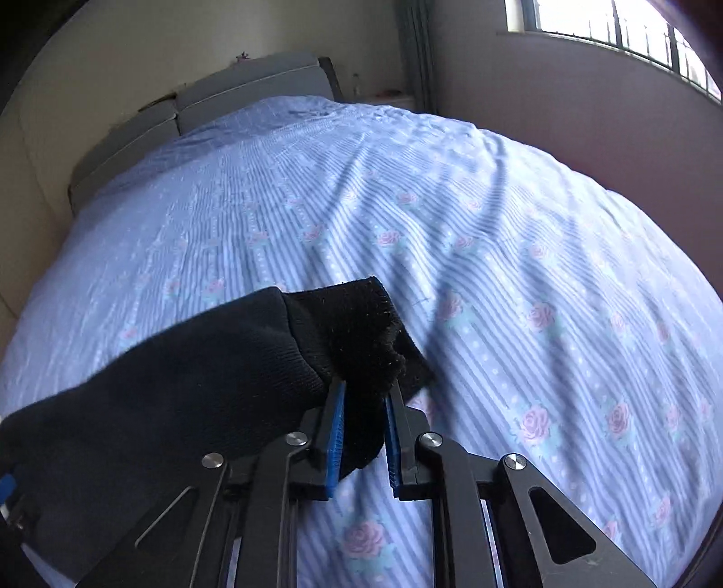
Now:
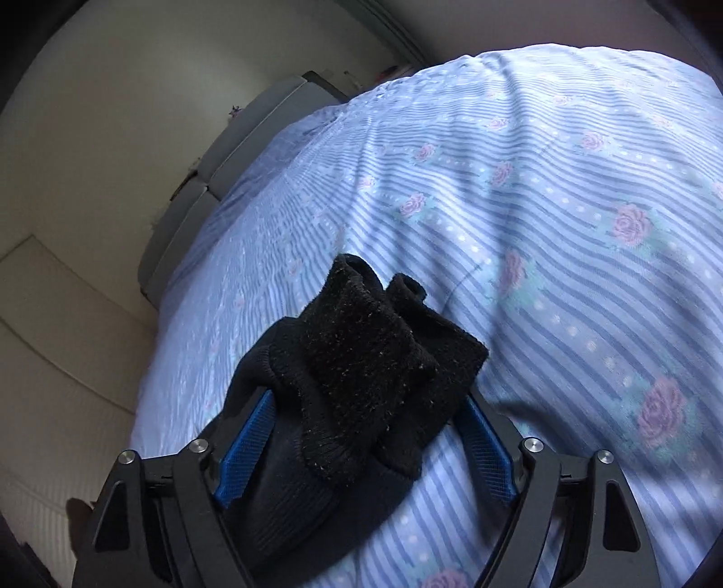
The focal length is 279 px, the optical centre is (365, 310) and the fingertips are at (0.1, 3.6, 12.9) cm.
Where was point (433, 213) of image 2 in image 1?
[403, 250]
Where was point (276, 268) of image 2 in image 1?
[234, 230]
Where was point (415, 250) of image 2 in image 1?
[382, 273]
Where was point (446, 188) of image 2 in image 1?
[417, 235]
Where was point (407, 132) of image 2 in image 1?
[397, 170]
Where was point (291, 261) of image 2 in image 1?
[255, 230]
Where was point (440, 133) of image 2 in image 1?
[426, 187]
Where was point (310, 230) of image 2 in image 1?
[280, 211]
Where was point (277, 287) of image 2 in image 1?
[232, 247]
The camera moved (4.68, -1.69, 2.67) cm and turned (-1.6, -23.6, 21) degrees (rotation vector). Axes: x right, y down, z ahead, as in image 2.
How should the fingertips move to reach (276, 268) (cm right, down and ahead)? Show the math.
In image 1: (234, 230)
Lens distortion: too large to triangulate
Depth by eye ≈ 27.6 cm
Right of the camera ≈ -9.1 cm
Down from the camera ≈ -4.4 cm
Offset = (right, down, depth) − fingertips = (-9.1, -4.4, 27.6) − (0.1, 3.6, 12.9) = (-9.2, -8.0, 14.7) cm
Is that point where the fingertips would close? no
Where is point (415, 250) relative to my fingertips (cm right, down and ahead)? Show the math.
In image 1: (382, 273)
Lens distortion: small
Corrected for the turn = (382, 273) rotated by (1.6, 23.6, -21) degrees = (486, 234)
Disparity in x = 486 − 415 = 71 px
Pixels from centre = 486 − 365 = 121 px
Depth = (focal length × move right − pixels from centre × move ahead) / disparity = (279 × 4.68 − 121 × 2.67) / 71 = (1305.72 − 323.07) / 71 = 982.65 / 71 = 13.8 cm
Right of the camera ≈ 2.6 cm
Down from the camera ≈ -3.1 cm
Offset = (right, down, depth) − fingertips = (2.6, -3.1, 13.8) − (0.1, 3.6, 12.9) = (2.5, -6.7, 0.9) cm
Is that point where the fingertips would close? no
